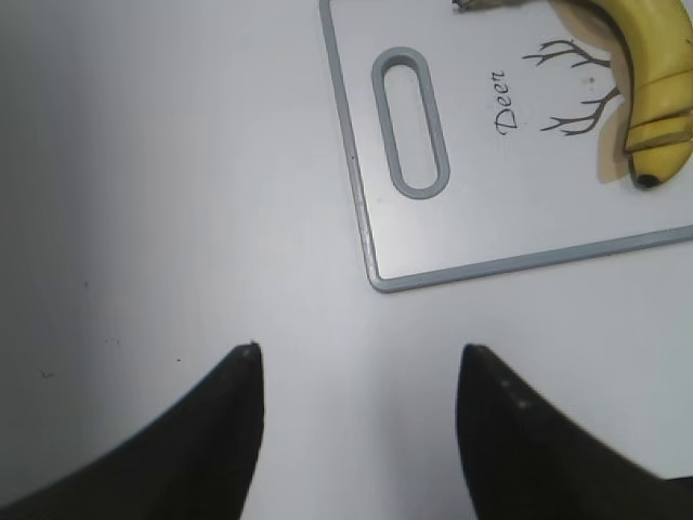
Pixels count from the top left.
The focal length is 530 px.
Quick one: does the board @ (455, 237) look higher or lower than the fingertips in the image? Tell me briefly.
The board @ (455, 237) is higher in the image.

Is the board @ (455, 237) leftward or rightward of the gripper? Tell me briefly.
Should be right.

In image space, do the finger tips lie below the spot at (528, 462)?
No.

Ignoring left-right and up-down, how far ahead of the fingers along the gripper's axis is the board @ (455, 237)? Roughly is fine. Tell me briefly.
23 centimetres forward.

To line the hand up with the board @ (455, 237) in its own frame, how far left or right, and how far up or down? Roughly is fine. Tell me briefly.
Move 7 centimetres right and 5 centimetres down.

